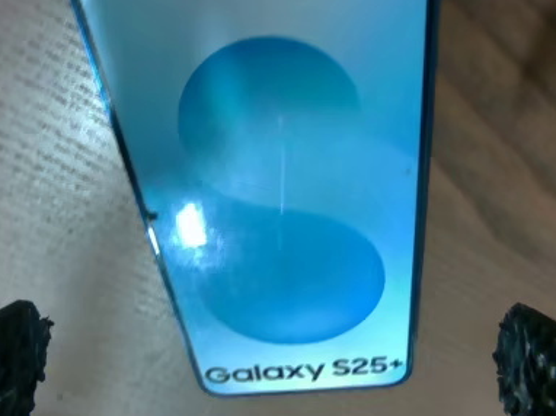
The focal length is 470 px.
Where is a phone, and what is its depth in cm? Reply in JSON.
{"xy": [253, 3], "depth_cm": 9.9}
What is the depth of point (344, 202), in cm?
12.6
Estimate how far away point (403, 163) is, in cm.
12.0
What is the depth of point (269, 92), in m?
0.11
